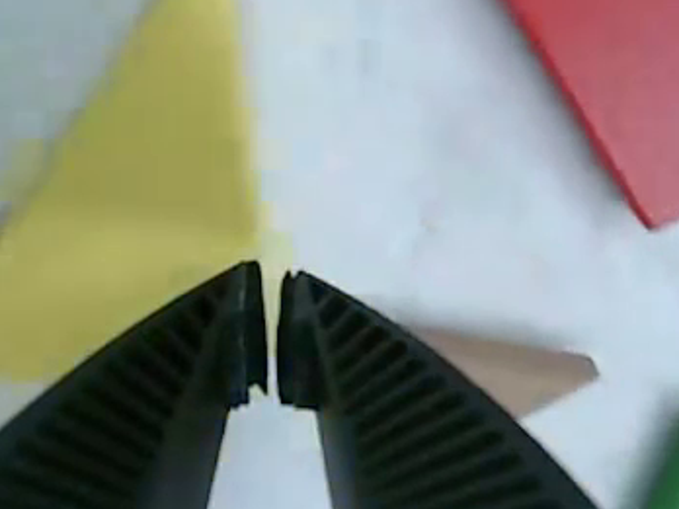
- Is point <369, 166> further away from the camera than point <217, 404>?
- Yes.
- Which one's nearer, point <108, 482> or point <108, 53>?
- Looking at point <108, 482> and point <108, 53>, what sits nearer the lens is point <108, 482>.
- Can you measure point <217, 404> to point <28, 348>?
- Measured point to point, point <217, 404> and point <28, 348> are 5.9 cm apart.
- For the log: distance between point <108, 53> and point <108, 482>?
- Point <108, 53> and point <108, 482> are 6.8 cm apart.
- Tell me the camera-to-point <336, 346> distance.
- From where the picture was taken, point <336, 346> is about 11.1 cm away.
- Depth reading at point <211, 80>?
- Point <211, 80> sits 13.2 cm from the camera.
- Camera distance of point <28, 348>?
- In this image, the depth of point <28, 348> is roughly 15.6 cm.
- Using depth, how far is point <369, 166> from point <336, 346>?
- The distance from point <369, 166> to point <336, 346> is 3.8 cm.
